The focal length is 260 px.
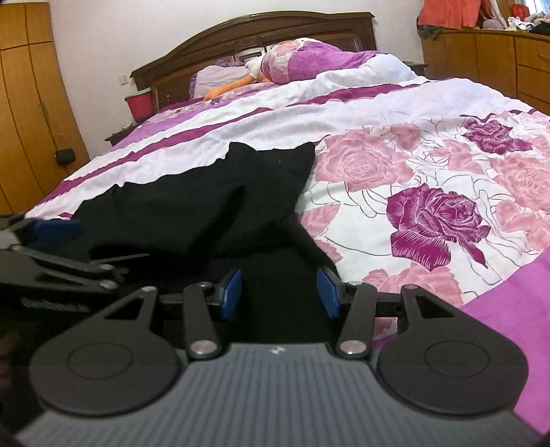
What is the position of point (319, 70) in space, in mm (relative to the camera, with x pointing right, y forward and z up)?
(155, 874, 551)

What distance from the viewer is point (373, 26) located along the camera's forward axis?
165.0 centimetres

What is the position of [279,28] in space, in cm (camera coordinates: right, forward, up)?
(0.2, 166.6, 148.2)

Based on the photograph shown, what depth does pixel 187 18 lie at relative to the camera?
1.598 meters

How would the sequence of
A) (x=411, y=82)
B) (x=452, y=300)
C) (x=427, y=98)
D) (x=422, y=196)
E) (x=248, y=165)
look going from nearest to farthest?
(x=452, y=300)
(x=422, y=196)
(x=248, y=165)
(x=427, y=98)
(x=411, y=82)

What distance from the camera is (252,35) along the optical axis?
169.6 cm

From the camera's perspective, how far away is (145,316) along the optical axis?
2.60 inches

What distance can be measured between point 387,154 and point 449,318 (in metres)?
0.240

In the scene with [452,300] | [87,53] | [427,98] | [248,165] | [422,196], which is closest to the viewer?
[452,300]

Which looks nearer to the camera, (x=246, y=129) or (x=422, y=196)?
(x=422, y=196)

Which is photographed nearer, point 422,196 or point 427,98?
point 422,196

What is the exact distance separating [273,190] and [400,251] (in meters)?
0.115

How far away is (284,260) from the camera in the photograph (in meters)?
0.157

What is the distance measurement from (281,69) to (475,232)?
3.540 ft

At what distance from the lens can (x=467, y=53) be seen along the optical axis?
1143mm

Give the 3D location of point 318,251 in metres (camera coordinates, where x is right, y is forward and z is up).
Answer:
(0.024, 0.151, -0.023)

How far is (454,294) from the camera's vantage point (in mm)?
115

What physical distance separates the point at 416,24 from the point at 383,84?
1.889 meters

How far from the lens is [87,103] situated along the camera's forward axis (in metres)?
1.904

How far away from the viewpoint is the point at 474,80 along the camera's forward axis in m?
1.193

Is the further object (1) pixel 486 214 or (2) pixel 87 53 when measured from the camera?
(2) pixel 87 53

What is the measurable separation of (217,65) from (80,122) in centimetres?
167.1

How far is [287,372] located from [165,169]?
0.422 metres
